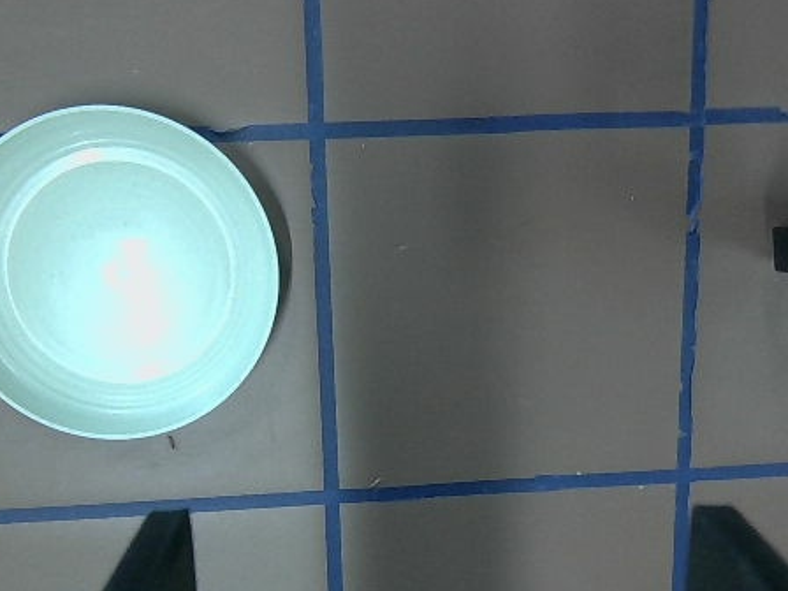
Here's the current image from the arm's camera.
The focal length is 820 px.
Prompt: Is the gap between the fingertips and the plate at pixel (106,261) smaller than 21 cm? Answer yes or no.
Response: no

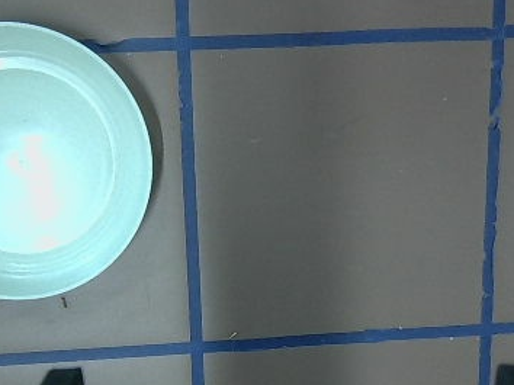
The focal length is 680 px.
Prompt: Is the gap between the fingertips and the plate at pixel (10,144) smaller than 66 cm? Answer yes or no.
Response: yes

